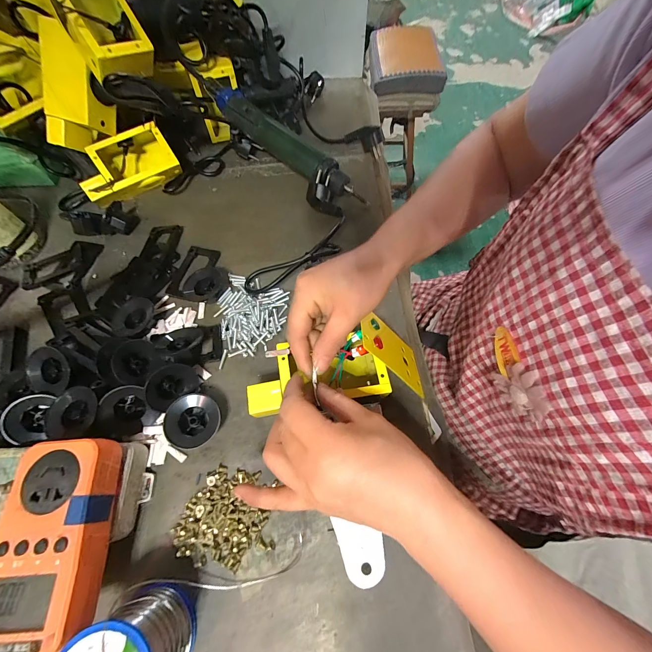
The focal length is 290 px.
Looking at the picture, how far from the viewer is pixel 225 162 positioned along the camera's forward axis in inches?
18.14

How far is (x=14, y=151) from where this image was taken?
404mm

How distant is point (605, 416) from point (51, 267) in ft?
1.85

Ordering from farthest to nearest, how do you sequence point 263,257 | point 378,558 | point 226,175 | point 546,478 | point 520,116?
1. point 226,175
2. point 263,257
3. point 520,116
4. point 378,558
5. point 546,478

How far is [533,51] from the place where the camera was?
185.6 cm

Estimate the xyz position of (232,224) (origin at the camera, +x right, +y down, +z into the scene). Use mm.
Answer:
(-132, -143, 408)

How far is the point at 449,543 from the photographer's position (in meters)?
0.16

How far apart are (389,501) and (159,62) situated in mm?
571

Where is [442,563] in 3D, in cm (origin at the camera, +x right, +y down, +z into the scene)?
(6.7, 13.6, 16.7)

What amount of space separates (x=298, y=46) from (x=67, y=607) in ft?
2.62

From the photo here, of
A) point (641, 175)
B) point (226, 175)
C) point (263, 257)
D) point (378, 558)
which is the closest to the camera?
point (641, 175)

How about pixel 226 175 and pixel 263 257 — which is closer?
pixel 263 257

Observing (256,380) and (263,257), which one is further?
(263,257)

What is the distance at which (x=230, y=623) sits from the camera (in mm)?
226

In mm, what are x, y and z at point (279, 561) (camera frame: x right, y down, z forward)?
(-39, 196, 241)

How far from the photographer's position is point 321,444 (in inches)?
6.76

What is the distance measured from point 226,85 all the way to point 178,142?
123 mm

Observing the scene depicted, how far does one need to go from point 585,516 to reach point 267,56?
23.43 inches

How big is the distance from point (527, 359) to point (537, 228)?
87 millimetres

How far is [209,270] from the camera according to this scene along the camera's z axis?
0.35 metres

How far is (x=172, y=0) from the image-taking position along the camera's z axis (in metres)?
0.32

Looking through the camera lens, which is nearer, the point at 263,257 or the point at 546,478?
the point at 546,478

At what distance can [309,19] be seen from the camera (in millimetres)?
504
